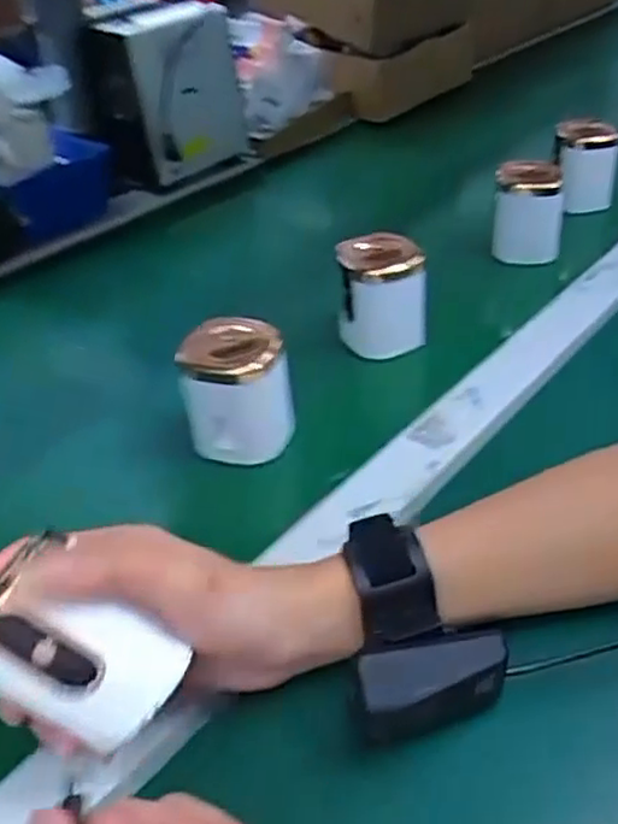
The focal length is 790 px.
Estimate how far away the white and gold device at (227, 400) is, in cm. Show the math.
Endpoints: (234, 316), (234, 465)
Physical size ≈ 9.0 cm
Size in pixels = 465 - 316 = 149 px
Depth = focal length · physical size / size in pixels = 790 · 9.0 / 149 = 47.7 cm
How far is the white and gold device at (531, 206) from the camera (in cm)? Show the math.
Endpoints: (531, 160), (525, 266)
Physical size ≈ 9.0 cm
Size in pixels = √((531 - 525)² + (266 - 160)²) = 106 px
Depth = focal length · physical size / size in pixels = 790 · 9.0 / 106 = 67.1 cm
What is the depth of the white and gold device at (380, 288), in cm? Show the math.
Endpoints: (378, 231), (378, 361)
Physical size ≈ 9.3 cm
Size in pixels = 361 - 231 = 130 px
Depth = focal length · physical size / size in pixels = 790 · 9.3 / 130 = 56.5 cm
